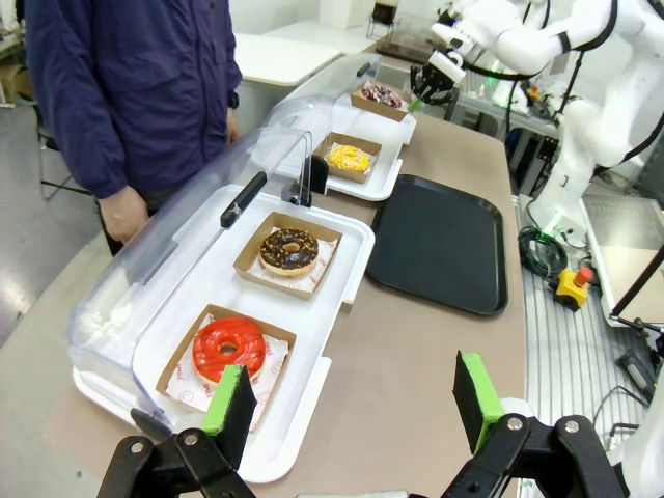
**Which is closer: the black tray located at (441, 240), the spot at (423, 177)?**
black tray located at (441, 240)

